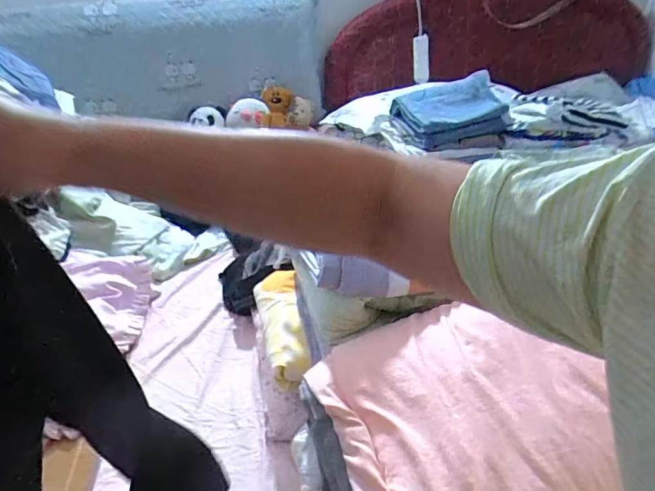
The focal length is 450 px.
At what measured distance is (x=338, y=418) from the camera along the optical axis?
50.1 centimetres

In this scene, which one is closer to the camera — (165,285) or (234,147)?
(234,147)

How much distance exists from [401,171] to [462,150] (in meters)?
0.969

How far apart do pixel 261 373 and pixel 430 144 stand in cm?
75.6

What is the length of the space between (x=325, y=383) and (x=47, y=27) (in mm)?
1856

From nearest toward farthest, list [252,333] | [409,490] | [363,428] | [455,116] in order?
[409,490], [363,428], [252,333], [455,116]

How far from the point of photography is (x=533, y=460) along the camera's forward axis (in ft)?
1.420

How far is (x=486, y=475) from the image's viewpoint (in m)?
0.421

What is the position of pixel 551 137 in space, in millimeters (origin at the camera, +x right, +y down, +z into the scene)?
(612, -296, 1235)

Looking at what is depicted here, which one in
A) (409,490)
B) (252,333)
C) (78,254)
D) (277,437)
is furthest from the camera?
(78,254)

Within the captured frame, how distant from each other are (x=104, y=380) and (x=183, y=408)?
1.059ft

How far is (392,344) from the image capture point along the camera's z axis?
58.2 centimetres

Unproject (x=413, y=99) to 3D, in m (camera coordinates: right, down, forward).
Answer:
(0.239, -0.407, 1.257)

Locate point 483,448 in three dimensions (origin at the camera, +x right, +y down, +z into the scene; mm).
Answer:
(152, 198, 440)

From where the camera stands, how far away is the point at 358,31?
1707 mm

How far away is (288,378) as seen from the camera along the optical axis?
26.06 inches

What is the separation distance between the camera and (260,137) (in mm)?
298

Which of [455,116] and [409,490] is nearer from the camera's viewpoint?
[409,490]

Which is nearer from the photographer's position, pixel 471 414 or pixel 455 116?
pixel 471 414

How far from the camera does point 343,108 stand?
5.226ft

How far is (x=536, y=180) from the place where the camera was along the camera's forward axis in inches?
9.84

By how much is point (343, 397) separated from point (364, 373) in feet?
0.128

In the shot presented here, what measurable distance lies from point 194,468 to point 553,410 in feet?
1.374
